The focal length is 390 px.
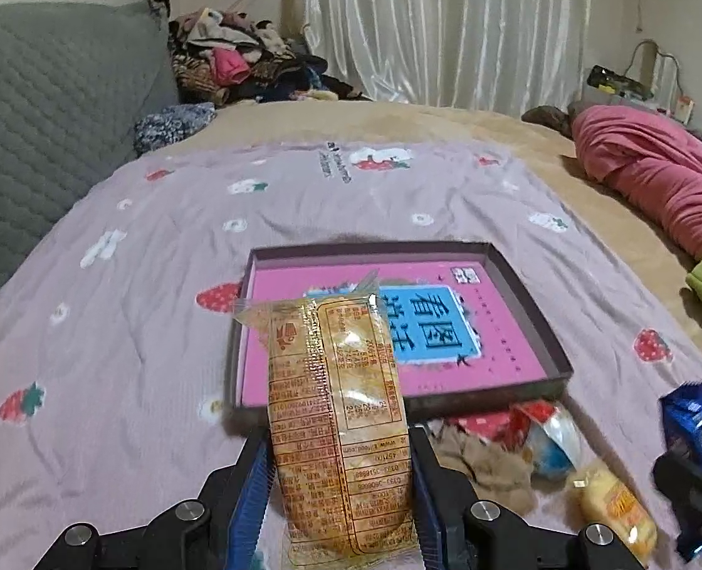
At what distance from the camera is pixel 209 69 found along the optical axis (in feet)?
4.79

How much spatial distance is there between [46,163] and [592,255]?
107.2 centimetres

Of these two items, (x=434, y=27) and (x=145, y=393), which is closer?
(x=145, y=393)

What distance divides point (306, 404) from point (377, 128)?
112.2cm

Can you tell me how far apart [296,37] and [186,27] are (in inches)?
31.85

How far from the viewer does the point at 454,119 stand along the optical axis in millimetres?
1301

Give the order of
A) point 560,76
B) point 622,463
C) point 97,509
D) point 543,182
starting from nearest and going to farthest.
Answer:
point 97,509 → point 622,463 → point 543,182 → point 560,76

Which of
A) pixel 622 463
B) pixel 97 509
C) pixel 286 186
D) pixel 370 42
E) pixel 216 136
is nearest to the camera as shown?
pixel 97 509

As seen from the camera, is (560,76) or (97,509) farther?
(560,76)

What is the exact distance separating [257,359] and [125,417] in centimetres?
13.6

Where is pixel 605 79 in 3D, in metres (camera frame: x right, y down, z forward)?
(2.028, -1.742, 2.312)

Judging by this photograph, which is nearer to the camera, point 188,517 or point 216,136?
point 188,517

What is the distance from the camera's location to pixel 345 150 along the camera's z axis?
2.774 ft

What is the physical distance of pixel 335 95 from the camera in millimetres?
1819

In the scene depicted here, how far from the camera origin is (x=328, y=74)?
7.311 ft

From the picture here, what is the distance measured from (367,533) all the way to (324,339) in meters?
0.06

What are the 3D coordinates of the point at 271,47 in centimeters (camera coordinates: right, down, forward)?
(-39.0, -122.5, 168.2)

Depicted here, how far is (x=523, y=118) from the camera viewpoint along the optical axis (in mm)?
1642

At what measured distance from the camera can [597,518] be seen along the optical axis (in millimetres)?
193

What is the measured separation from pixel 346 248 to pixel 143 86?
1164 mm

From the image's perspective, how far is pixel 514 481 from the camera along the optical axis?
0.653 feet

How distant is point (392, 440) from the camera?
0.329 feet

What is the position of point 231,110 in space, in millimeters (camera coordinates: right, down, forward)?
(-482, -736, 1441)
